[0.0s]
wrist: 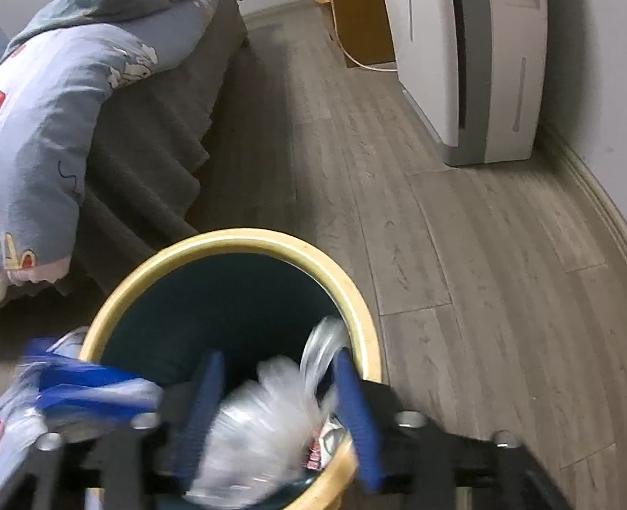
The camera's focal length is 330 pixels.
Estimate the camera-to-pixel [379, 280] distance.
Approx. 53.5 centimetres
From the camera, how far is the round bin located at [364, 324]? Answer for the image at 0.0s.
Approx. 20.8 centimetres
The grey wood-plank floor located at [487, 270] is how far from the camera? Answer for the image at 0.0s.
Approx. 50.1 centimetres
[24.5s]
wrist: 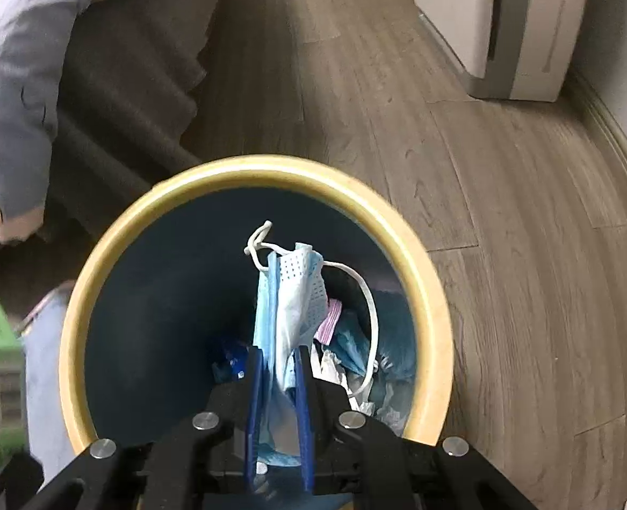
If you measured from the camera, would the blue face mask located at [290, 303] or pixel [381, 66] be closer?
The blue face mask located at [290, 303]
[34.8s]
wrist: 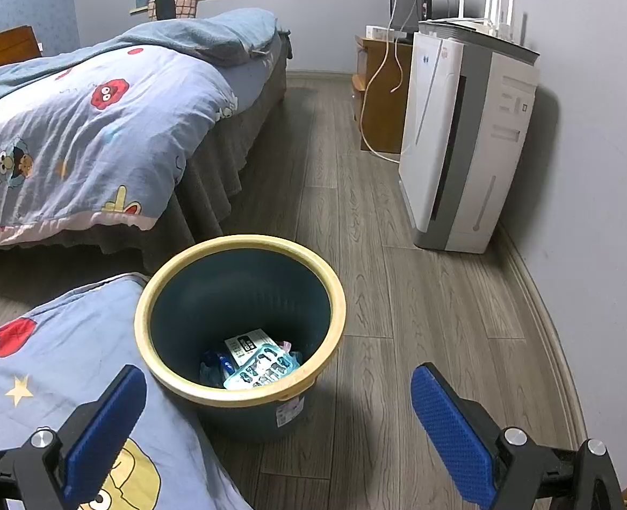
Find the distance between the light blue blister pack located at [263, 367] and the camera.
Approx. 45.2 centimetres
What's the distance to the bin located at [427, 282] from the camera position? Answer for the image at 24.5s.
Approx. 16.2 centimetres
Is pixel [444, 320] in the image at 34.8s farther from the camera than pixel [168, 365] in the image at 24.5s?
Yes
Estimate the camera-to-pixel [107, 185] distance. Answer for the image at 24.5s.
Approx. 32.5 centimetres
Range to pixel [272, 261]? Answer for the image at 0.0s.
Approx. 27.8 centimetres
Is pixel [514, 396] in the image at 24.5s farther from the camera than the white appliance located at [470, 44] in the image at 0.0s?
No
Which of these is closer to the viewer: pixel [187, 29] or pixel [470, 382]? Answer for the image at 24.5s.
Pixel [470, 382]
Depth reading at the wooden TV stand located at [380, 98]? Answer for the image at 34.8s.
Approx. 122.2 centimetres
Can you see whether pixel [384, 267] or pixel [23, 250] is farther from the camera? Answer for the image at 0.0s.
Pixel [384, 267]
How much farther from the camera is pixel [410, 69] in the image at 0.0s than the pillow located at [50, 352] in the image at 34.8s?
36.8 centimetres
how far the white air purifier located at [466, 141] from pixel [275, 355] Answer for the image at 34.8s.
Approx. 63.1 centimetres
